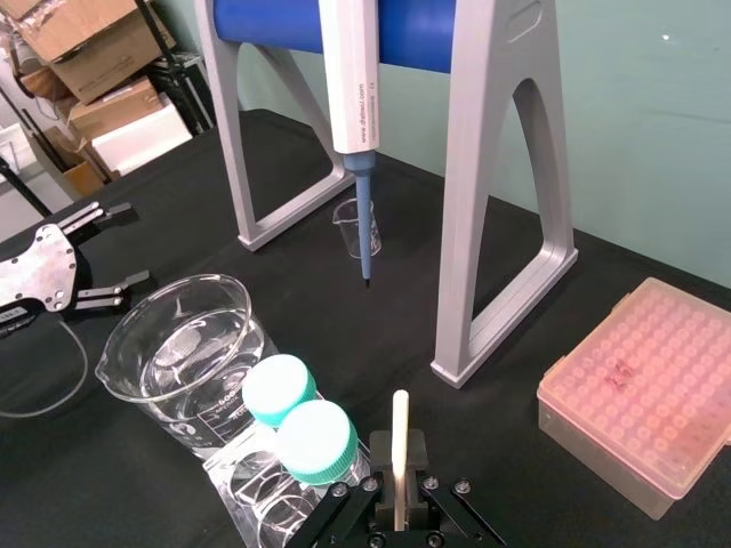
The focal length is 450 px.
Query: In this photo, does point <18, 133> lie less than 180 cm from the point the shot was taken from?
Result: Yes
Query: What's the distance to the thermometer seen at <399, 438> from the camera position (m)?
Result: About 0.152 m.
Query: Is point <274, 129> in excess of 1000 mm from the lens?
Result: No
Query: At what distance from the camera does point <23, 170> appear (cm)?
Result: Its depth is about 105.3 cm.
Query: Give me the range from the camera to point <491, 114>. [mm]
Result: 220 mm, roughly.
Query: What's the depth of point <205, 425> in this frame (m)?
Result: I'd estimate 0.261 m.
